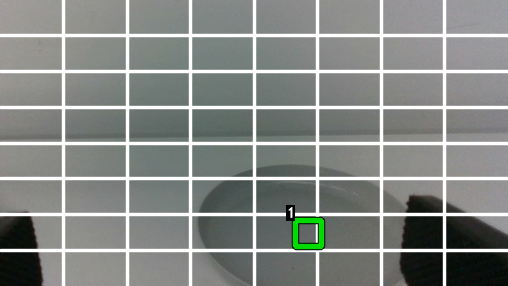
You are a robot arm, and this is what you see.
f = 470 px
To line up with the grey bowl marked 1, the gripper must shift right.
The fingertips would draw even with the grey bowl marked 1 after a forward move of 11 in.
